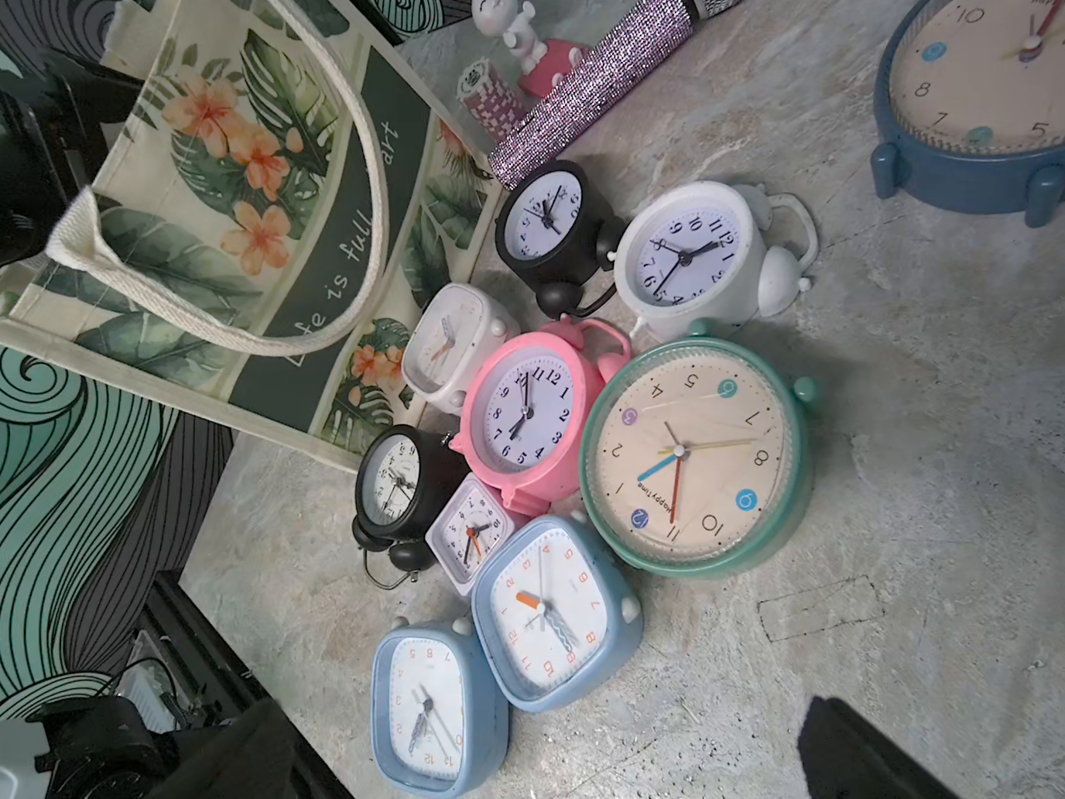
**Question:** Someone sees this photo directly on a screen. Which half, right or left, should they look at to find the teal alarm clock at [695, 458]?
**Answer:** right

**Question:** Which border of the image, right or left, is farther from the teal alarm clock?
**Answer:** left

